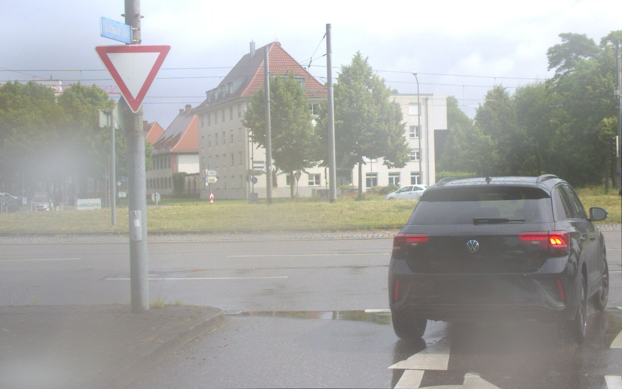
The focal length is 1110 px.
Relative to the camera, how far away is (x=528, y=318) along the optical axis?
30.9 ft

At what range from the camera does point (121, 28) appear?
12303 mm

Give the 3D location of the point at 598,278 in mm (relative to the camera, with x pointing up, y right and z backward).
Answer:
(-739, 2439, -9350)

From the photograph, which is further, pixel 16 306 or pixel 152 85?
pixel 16 306

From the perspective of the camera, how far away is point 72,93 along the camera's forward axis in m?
12.0

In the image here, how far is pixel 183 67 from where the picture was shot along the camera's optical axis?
1214cm

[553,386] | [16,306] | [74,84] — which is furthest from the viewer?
[16,306]

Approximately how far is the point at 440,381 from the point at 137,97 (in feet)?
15.3

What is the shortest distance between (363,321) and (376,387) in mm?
1757

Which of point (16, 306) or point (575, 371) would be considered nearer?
point (575, 371)

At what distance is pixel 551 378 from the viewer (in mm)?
9309

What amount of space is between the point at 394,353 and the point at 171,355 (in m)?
1.95

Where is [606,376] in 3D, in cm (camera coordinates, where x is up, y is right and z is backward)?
(-153, 246, -919)

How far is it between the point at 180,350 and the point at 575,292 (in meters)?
3.48

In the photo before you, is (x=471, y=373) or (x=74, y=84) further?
(x=74, y=84)

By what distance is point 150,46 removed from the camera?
1229 centimetres

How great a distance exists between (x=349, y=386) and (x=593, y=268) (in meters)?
2.37

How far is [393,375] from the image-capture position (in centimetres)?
979

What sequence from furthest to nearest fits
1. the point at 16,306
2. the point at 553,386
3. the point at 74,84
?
the point at 16,306 → the point at 74,84 → the point at 553,386

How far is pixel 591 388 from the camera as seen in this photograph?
9.20 metres

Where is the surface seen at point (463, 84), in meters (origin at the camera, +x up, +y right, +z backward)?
(2.70, 3.96, -28.48)

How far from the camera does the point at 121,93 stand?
1242 centimetres

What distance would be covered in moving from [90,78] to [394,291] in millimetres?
4647
